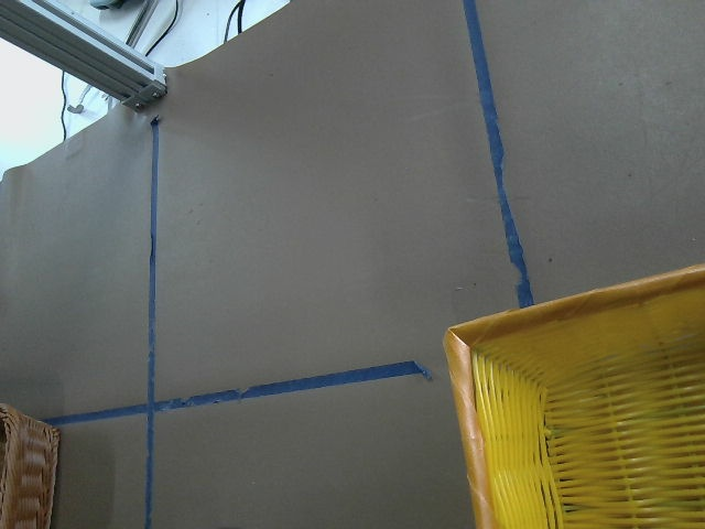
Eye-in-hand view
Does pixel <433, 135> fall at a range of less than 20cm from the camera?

no

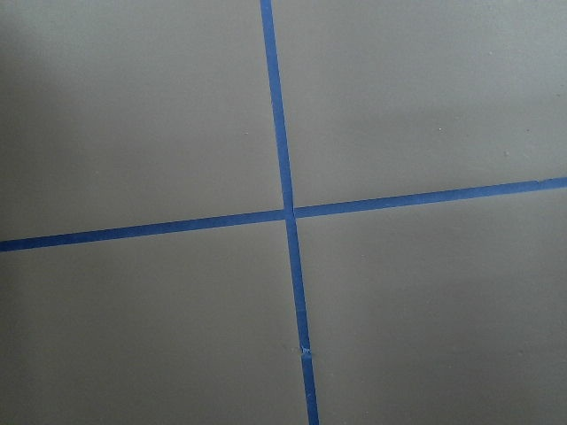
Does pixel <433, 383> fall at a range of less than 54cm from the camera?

yes

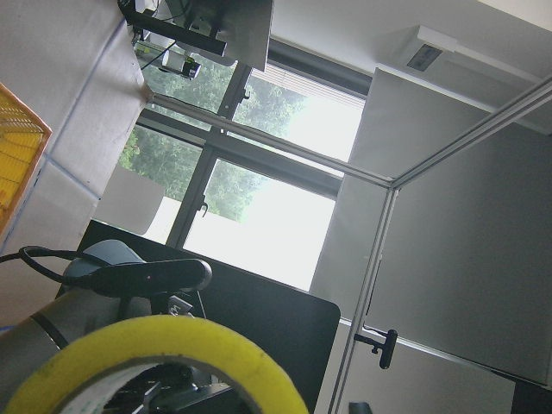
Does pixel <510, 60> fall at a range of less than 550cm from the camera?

yes

